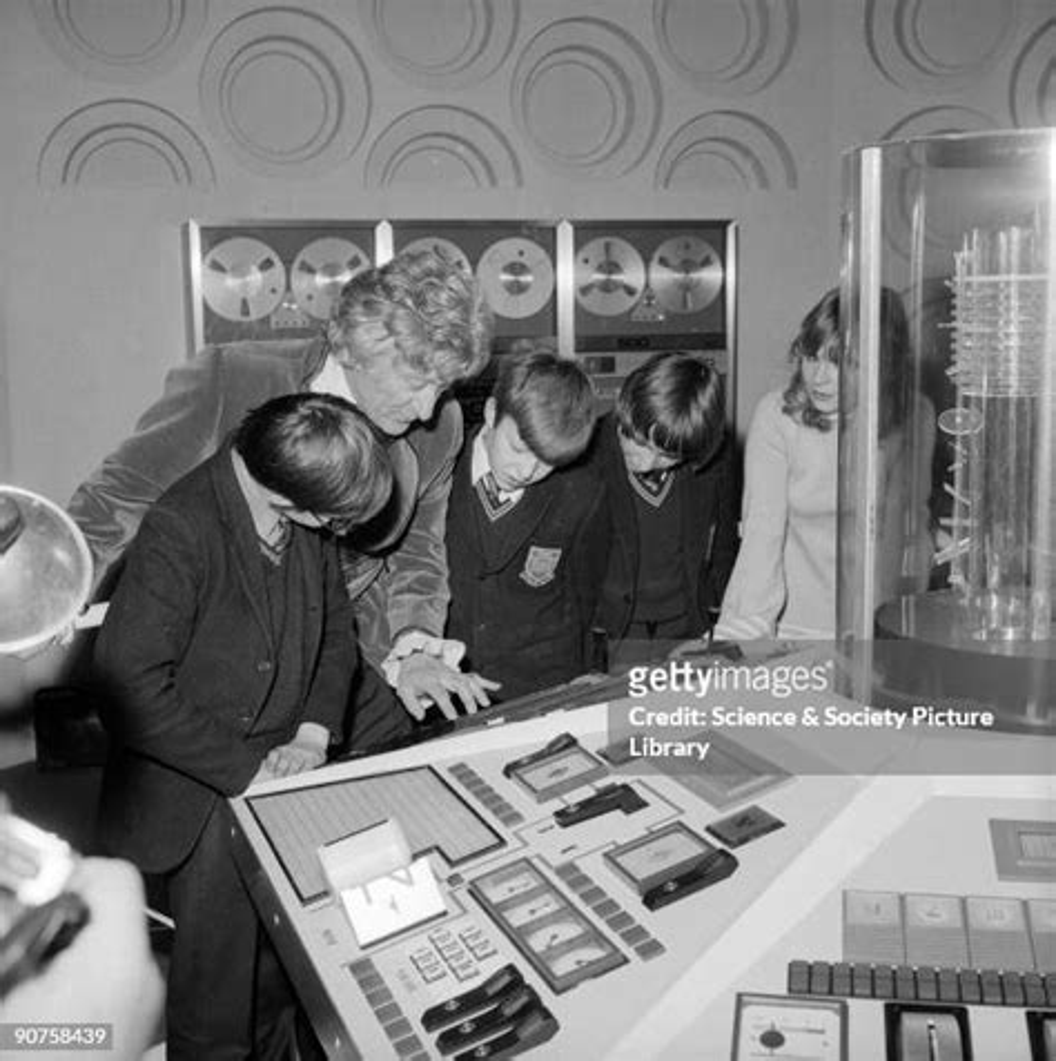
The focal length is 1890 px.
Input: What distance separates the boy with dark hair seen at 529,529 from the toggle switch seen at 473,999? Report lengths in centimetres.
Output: ~151.5 centimetres
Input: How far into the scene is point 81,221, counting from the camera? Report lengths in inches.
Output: ~210.6 inches
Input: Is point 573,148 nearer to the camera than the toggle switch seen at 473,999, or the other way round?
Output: The toggle switch seen at 473,999
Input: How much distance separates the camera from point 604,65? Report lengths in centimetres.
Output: ~574.4 centimetres
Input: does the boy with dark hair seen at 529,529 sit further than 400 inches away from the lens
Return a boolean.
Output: False
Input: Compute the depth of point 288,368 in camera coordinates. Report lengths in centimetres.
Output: ~382.5 centimetres
